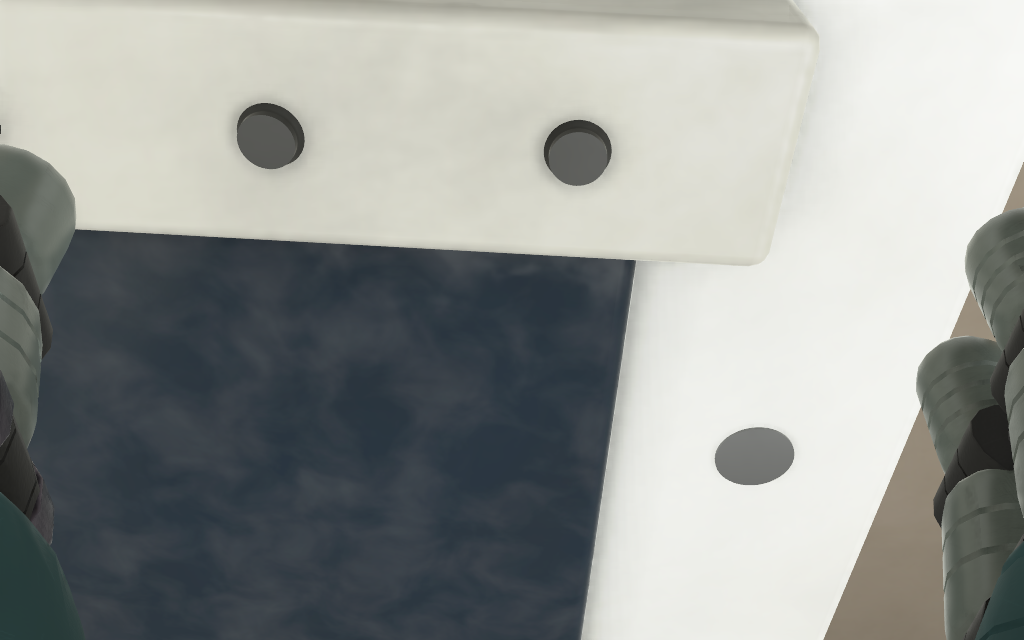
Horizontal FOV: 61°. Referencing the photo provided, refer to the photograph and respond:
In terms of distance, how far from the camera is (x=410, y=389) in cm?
52.0

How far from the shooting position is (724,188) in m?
0.401

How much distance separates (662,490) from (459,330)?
0.208 metres

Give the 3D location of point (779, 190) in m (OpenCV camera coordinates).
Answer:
(0.124, -0.060, 0.403)

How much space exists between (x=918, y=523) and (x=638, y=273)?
66.90 inches

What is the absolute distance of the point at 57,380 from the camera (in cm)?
52.7

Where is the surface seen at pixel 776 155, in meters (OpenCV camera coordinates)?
(0.119, -0.074, 0.391)

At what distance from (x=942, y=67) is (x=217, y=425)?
0.455 metres

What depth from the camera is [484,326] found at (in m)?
0.490

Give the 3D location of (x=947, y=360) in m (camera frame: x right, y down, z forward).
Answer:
(0.108, 0.010, 0.214)

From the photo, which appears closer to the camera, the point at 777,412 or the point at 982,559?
the point at 982,559

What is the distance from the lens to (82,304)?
49.3 centimetres

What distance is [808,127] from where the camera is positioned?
445mm

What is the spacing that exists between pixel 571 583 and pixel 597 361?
0.203m

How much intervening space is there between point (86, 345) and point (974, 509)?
0.481 metres

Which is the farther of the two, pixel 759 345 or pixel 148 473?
pixel 148 473

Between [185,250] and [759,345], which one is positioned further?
[759,345]

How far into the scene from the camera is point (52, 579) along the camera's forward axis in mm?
111

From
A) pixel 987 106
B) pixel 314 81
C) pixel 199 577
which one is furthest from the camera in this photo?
pixel 199 577

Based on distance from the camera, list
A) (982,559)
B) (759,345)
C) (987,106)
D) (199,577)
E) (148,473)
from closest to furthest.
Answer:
(982,559), (987,106), (759,345), (148,473), (199,577)

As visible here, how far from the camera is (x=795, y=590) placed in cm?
66.1

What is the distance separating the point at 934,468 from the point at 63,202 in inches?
75.65

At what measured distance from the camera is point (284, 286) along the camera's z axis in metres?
0.480
